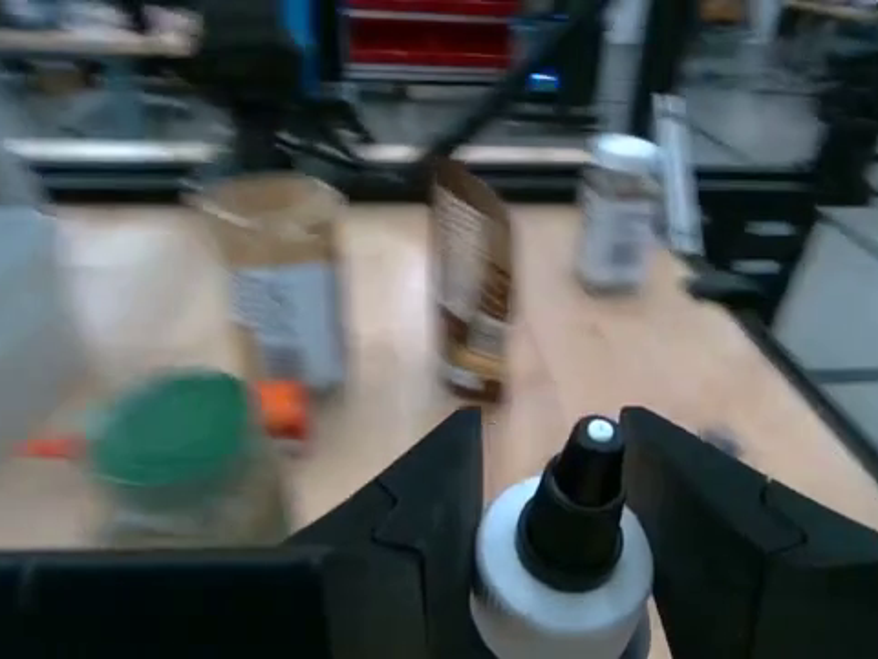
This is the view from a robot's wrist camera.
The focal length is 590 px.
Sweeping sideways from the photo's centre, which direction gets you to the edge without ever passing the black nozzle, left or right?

left

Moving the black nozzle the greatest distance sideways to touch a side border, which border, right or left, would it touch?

left

